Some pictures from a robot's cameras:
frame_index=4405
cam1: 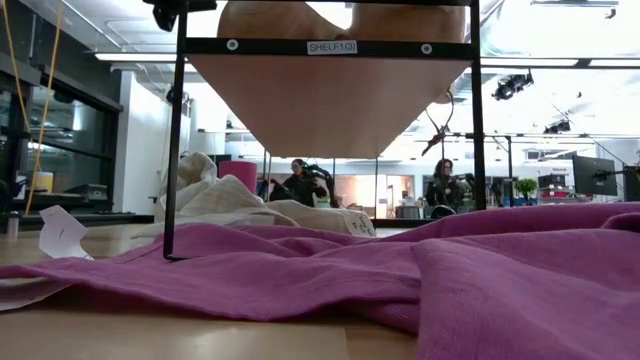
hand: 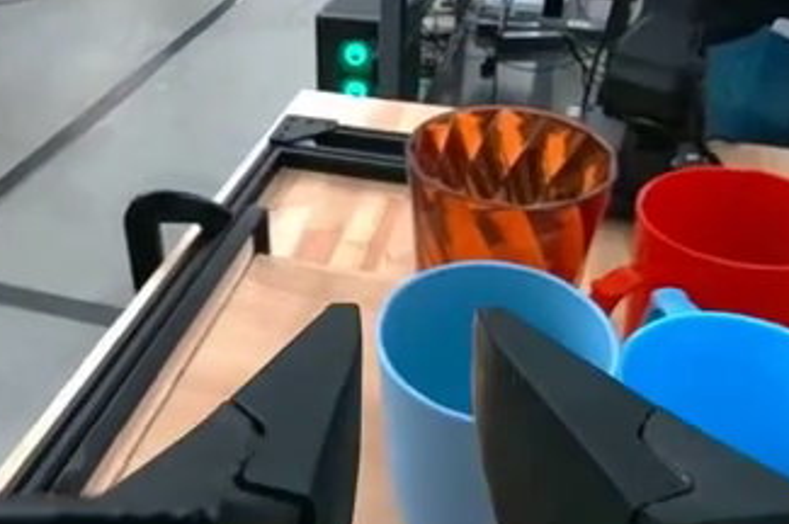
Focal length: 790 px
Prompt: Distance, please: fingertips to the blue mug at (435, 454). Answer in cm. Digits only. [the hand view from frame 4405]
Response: 14.9

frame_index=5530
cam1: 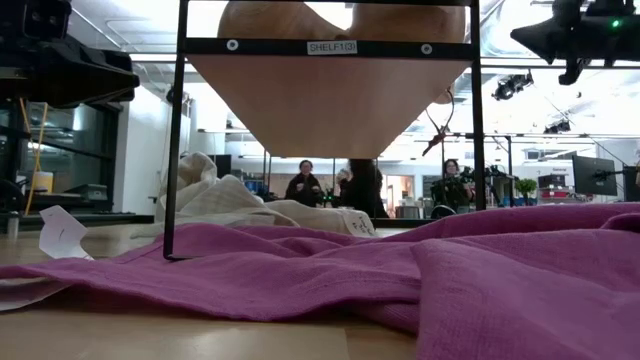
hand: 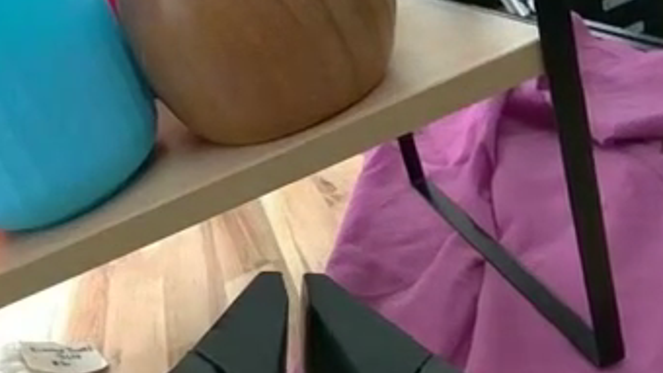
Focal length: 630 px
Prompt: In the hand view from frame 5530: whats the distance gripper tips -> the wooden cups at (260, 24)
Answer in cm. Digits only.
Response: 10.3

